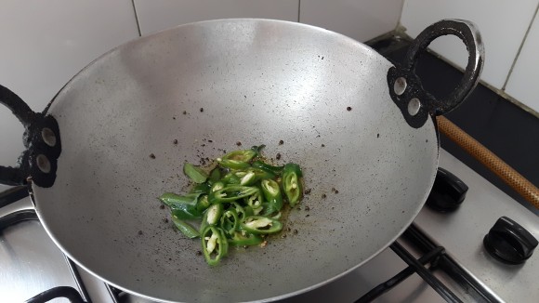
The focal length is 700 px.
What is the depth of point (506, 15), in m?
0.660
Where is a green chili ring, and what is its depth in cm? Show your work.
Position in the image: (260, 225)
Opposite edges: (240, 223), (282, 226)
Apparent size = sqrt((282 - 240)^2 + (226 - 223)^2) = 42 px
Actual size: about 3.1 cm
Depth = focal length * actual size / apparent size = 700 * 3.1 / 42 = 51.7 cm
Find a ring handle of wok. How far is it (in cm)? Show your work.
Position in the image: (413, 84)
Opposite edges: (402, 114), (475, 25)
Apparent size = sqrt((475 - 402)^2 + (114 - 25)^2) = 115 px
Actual size: about 8.2 cm
Depth = focal length * actual size / apparent size = 700 * 8.2 / 115 = 49.9 cm
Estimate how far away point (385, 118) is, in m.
0.538
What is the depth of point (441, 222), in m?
0.540
